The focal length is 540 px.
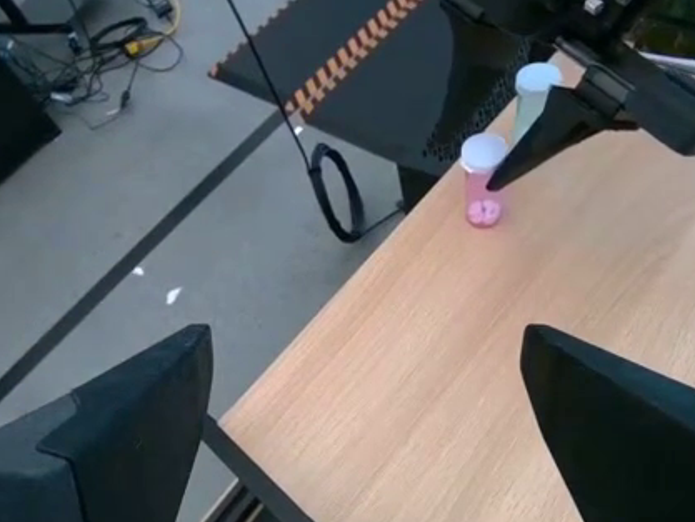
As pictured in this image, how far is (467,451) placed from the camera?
10.98 inches

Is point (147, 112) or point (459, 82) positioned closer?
point (459, 82)

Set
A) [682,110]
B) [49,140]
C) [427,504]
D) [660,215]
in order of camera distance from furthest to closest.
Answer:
[49,140] → [660,215] → [427,504] → [682,110]

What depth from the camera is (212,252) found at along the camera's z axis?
1.688 meters

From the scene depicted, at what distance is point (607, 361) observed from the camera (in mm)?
88

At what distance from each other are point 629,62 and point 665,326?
0.467 feet

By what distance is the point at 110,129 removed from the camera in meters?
2.144

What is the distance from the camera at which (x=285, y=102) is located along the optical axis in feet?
6.584

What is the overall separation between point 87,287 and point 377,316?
1622 mm

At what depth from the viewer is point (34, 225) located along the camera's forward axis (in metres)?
1.915

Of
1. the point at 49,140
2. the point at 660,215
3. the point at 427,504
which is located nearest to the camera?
the point at 427,504

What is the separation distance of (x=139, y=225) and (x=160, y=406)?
187.1 centimetres

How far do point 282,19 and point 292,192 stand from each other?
99.1 cm

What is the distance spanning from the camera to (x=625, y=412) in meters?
0.080

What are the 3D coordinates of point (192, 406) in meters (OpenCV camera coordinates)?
(-0.027, 0.025, 0.092)

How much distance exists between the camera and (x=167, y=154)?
1994 mm

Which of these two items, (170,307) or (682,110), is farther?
(170,307)

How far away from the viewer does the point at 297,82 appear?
6.739 feet

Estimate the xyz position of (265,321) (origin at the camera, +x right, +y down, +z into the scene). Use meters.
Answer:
(-0.232, 0.169, 1.514)

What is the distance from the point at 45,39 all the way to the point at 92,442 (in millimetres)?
3084

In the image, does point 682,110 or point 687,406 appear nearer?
point 687,406

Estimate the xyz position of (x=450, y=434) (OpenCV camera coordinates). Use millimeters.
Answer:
(54, 91, 284)

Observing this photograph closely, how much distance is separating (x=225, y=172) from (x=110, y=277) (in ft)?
1.724
